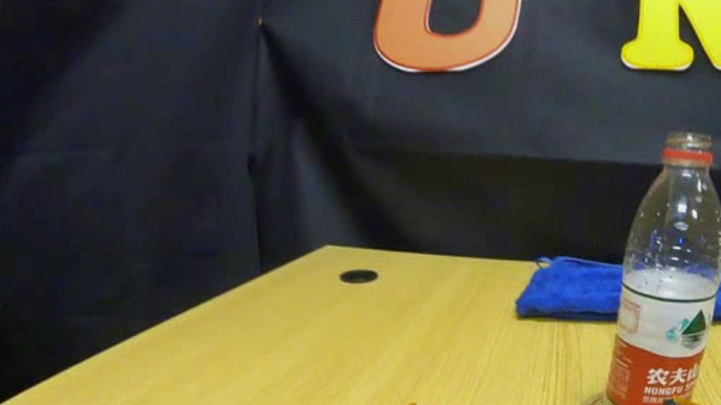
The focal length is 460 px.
From the camera's point of view, is the surface at x=683, y=249 more than 70 millimetres away? (Y/N) Y.
Find the distance between the surface at x=369, y=283 and the camera. In millimetres, please. It's roughly 573 millimetres from the lens.
Of the surface at x=620, y=27 and the surface at x=359, y=139, which is a longer way from the camera? The surface at x=359, y=139 is further away.
If I'm looking through this camera, how far away is the surface at x=361, y=80 in millimetres? 744 millimetres, roughly.
checking depth order, the surface at x=704, y=144 or the surface at x=200, y=307 nearer the camera? The surface at x=704, y=144 is the nearer one.
